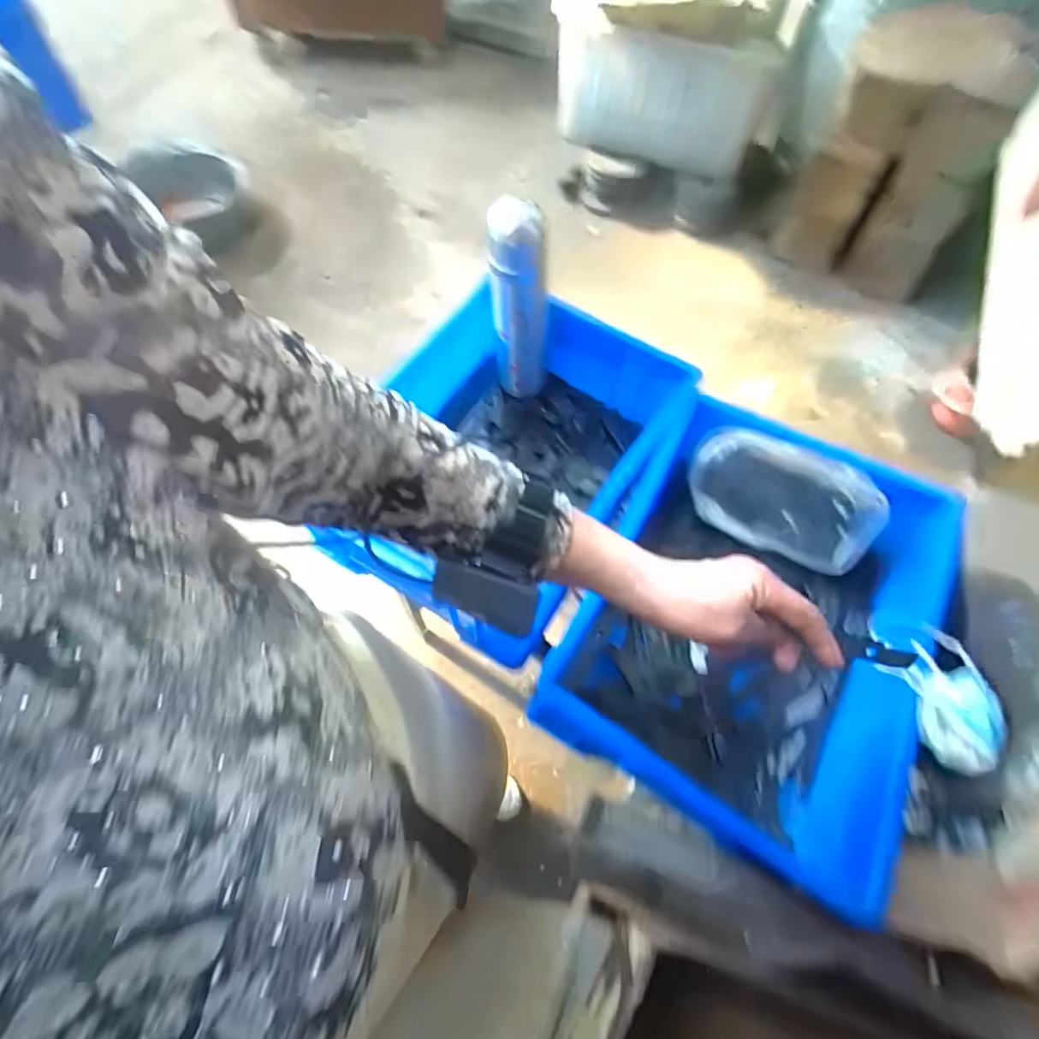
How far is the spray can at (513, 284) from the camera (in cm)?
65.5
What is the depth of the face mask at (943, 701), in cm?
45.7
